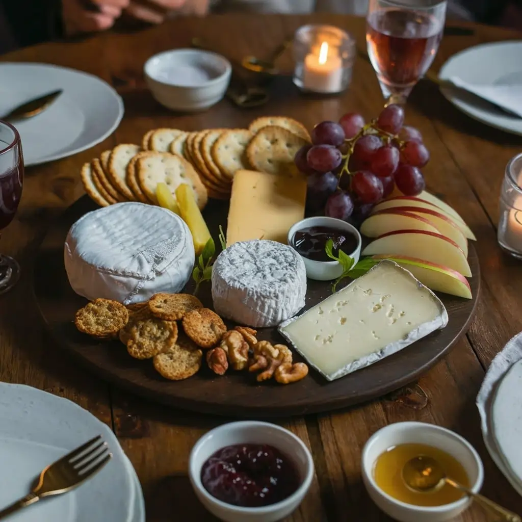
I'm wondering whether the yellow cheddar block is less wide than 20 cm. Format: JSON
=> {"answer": true}
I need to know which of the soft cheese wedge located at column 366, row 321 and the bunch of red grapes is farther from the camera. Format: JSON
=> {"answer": "bunch of red grapes"}
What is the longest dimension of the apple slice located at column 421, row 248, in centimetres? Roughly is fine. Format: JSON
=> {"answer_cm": 8}
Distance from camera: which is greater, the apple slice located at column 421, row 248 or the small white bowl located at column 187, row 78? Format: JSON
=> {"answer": "small white bowl"}
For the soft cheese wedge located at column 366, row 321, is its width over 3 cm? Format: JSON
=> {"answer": true}
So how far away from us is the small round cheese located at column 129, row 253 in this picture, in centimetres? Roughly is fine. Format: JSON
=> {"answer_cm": 84}
